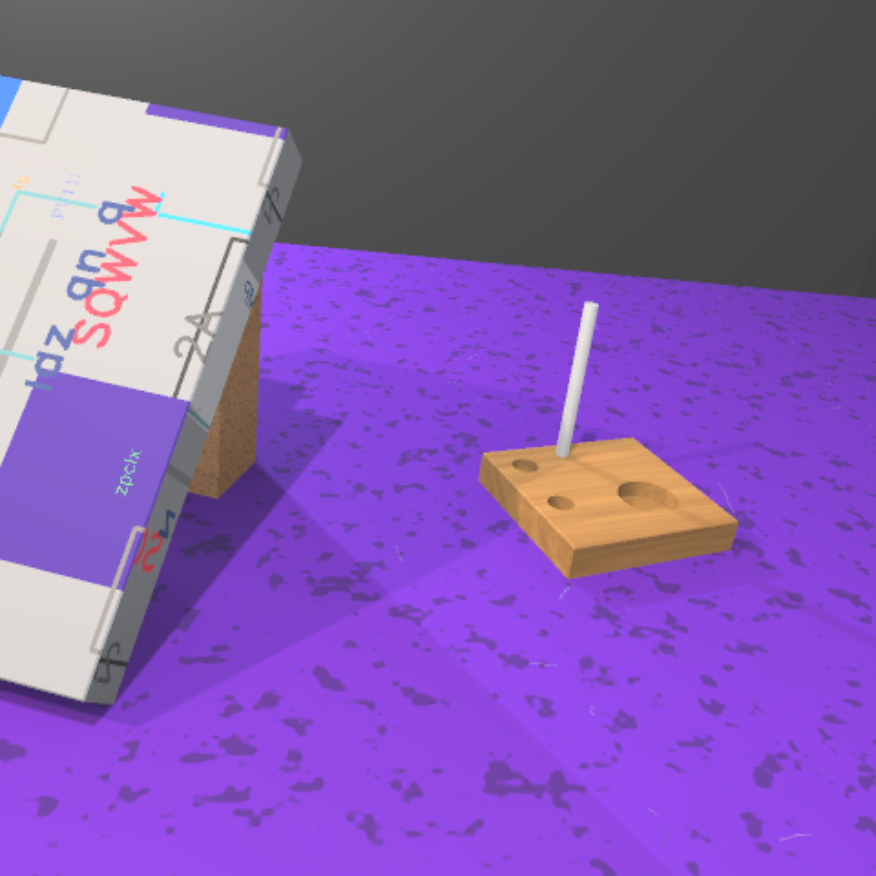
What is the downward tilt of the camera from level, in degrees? 26
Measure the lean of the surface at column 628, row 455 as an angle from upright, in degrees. 90
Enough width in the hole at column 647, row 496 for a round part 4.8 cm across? No.
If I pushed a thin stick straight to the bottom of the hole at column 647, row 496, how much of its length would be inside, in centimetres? 0.7
